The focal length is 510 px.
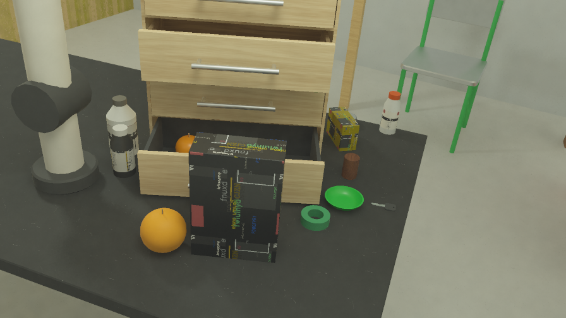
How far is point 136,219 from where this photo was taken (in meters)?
0.996

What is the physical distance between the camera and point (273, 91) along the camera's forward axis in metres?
1.085

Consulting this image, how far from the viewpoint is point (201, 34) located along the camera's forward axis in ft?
3.142

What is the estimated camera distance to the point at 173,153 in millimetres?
1010

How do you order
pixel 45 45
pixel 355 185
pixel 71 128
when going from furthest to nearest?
pixel 355 185 → pixel 71 128 → pixel 45 45

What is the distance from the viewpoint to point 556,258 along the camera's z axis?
2.303m

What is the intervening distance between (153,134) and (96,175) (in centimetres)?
14.5

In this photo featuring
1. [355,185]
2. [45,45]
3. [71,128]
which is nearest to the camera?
[45,45]

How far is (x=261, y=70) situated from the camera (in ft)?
3.128

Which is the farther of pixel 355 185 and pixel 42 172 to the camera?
pixel 355 185

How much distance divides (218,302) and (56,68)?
20.27 inches

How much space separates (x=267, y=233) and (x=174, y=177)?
257mm

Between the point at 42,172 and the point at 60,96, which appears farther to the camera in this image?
the point at 42,172

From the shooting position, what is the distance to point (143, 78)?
3.275 feet

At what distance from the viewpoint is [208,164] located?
0.821 metres

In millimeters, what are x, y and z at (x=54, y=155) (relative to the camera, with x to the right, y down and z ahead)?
(-455, -7, 1022)

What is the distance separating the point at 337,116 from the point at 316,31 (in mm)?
234

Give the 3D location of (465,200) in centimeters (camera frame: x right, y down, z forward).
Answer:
(94.0, 21.3, 263.6)

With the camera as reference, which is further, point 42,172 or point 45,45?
point 42,172

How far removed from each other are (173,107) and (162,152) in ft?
0.446

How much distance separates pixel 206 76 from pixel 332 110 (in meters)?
0.418

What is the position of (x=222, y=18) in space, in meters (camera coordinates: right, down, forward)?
(-0.118, -0.275, 1.002)

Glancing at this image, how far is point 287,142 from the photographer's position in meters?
1.206
